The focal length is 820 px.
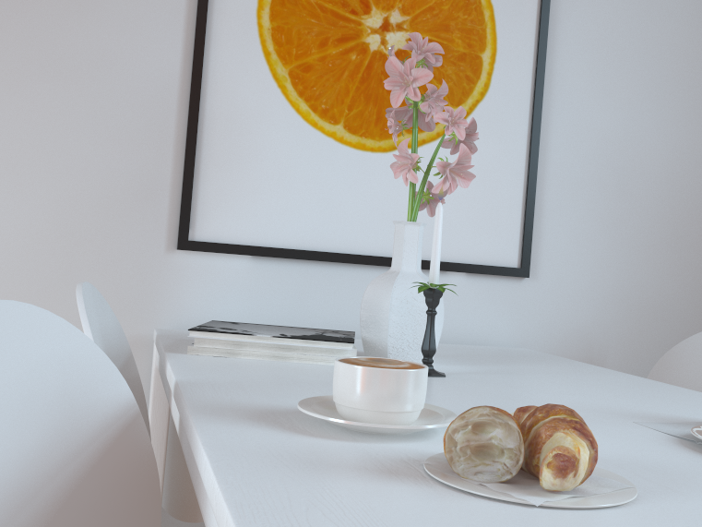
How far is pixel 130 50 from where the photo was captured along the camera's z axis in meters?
1.66

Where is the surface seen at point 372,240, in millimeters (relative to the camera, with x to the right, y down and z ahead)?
(47, -51, 1791)

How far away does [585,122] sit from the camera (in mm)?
1940

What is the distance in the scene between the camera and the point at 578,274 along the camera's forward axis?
194 centimetres

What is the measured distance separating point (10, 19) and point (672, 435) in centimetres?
140

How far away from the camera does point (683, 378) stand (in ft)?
5.86

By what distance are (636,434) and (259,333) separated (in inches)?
23.9

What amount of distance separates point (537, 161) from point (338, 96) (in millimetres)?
493

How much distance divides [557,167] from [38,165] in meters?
1.15

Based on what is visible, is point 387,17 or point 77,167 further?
point 387,17

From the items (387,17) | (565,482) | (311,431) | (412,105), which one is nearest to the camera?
(565,482)

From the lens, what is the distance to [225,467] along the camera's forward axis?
617mm

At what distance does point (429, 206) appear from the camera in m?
1.43

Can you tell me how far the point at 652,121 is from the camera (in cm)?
199

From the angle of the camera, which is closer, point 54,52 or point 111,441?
point 111,441

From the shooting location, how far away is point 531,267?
1.91m

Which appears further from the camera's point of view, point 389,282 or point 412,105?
point 412,105

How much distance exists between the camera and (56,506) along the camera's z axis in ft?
2.64

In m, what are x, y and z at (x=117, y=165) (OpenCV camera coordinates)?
(-0.47, -0.20, 1.65)

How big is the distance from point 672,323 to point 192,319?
3.83ft

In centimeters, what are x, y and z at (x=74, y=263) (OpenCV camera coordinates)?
(-55, 0, 164)

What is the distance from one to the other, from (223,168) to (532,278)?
2.49 feet

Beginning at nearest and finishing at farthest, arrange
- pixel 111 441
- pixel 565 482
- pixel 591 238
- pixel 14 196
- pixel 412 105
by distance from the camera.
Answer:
pixel 565 482 → pixel 111 441 → pixel 412 105 → pixel 14 196 → pixel 591 238
